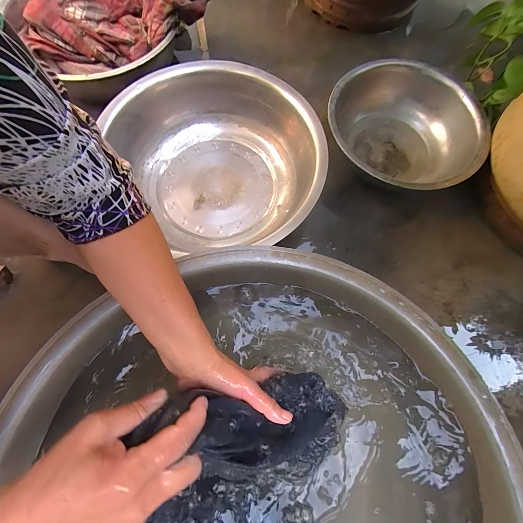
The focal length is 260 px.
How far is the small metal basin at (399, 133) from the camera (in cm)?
56.5
